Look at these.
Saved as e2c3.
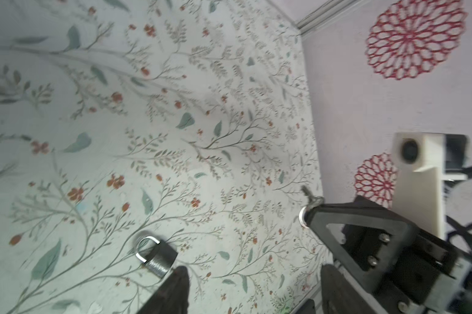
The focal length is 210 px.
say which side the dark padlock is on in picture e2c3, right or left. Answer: left
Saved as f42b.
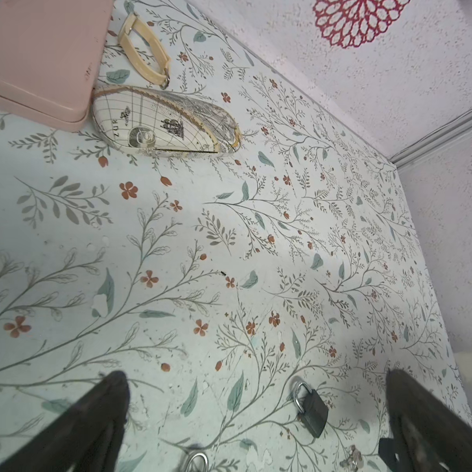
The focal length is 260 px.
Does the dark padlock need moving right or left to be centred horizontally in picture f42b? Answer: left
